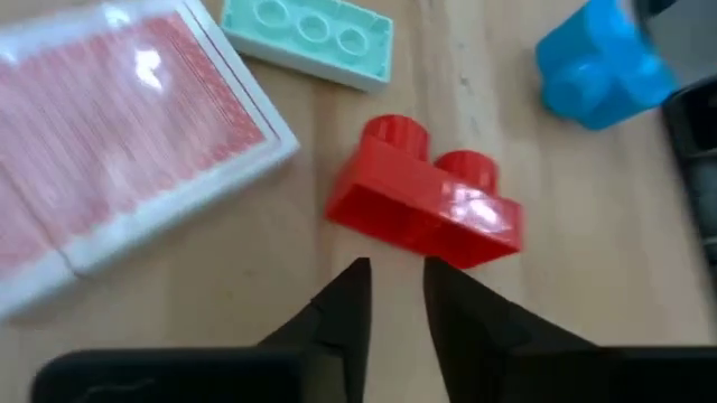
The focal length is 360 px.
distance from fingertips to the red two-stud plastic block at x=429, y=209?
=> 21 mm
